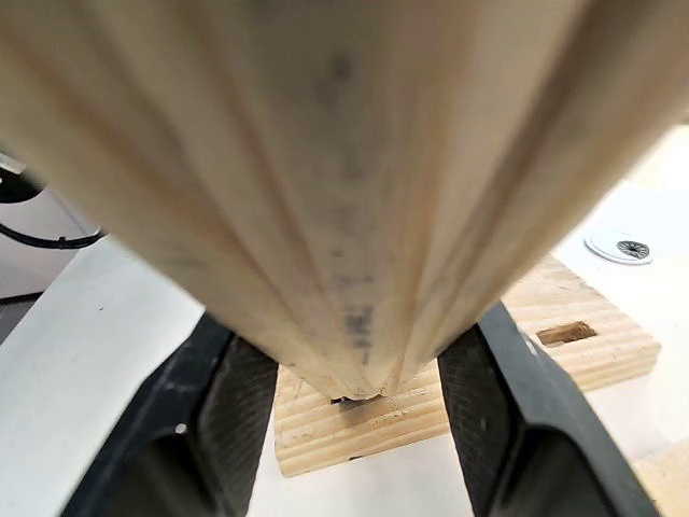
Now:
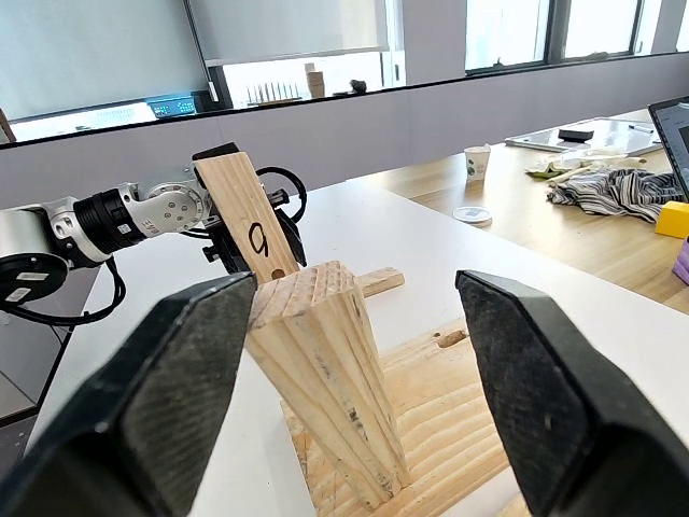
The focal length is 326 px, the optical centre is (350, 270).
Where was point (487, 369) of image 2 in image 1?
on the gripper
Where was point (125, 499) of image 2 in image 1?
on the gripper
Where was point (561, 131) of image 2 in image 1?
out of view
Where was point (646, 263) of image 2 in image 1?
out of view
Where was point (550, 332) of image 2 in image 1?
on the gripper
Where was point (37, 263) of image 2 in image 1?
moved
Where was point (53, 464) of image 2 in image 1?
on the gripper
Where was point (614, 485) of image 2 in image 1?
on the gripper
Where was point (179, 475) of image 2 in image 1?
on the gripper
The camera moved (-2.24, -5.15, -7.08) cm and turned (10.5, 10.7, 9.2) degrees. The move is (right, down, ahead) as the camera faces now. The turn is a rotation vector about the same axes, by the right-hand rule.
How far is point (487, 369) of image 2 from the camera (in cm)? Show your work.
In image 1: it moves with the camera, so can't triangulate
Estimated depth: about 8.3 cm
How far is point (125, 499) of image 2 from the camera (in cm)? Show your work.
In image 1: it moves with the camera, so can't triangulate
Estimated depth: about 5.4 cm
